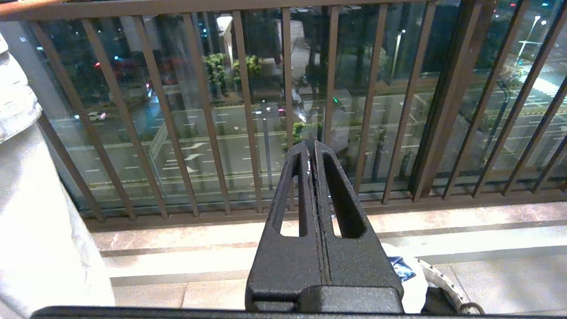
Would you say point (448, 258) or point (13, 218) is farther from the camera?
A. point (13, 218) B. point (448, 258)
B
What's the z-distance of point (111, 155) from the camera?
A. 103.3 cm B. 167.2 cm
A
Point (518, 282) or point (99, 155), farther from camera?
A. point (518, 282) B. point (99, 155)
A
